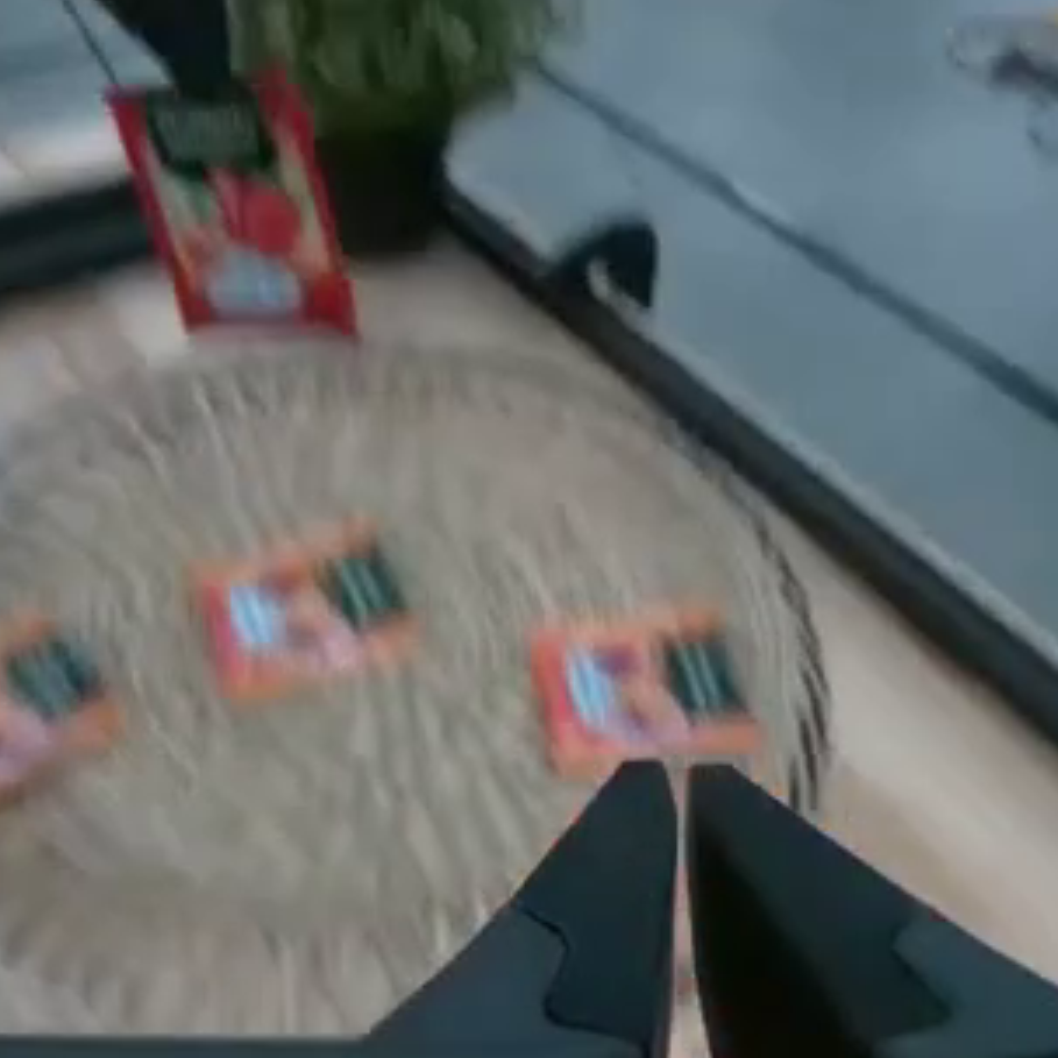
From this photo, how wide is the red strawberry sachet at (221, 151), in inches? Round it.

3 in

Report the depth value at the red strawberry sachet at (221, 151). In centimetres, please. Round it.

50 cm

